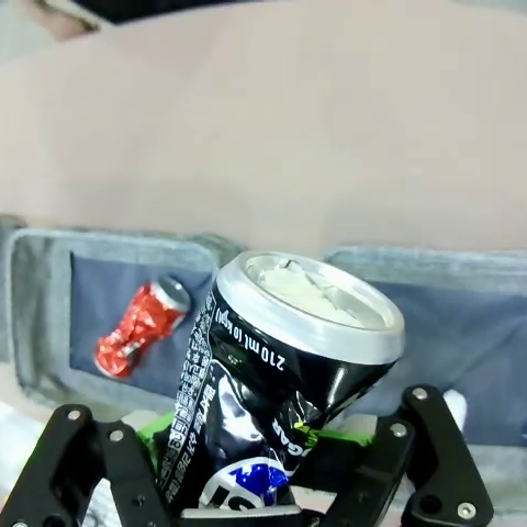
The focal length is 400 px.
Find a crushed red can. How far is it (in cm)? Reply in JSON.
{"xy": [159, 306], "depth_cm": 40.5}
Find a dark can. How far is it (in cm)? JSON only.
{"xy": [287, 348], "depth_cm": 8.6}
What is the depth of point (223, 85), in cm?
41.6
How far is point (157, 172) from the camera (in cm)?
45.4
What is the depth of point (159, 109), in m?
0.448
